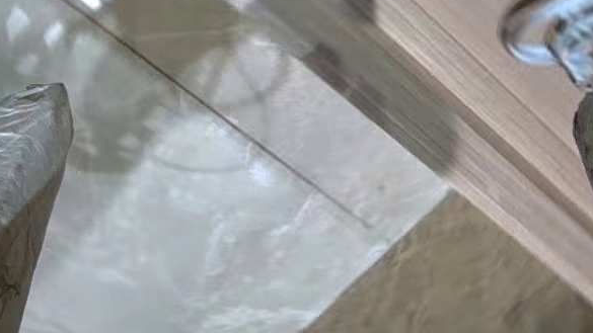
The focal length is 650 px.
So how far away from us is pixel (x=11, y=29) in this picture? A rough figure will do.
61 centimetres
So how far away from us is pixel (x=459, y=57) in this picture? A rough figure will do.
40 centimetres
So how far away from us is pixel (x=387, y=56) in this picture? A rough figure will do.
39 centimetres
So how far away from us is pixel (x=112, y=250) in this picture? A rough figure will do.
75 centimetres
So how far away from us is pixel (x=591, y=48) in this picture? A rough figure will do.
40 centimetres
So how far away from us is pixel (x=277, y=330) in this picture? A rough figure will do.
82 centimetres
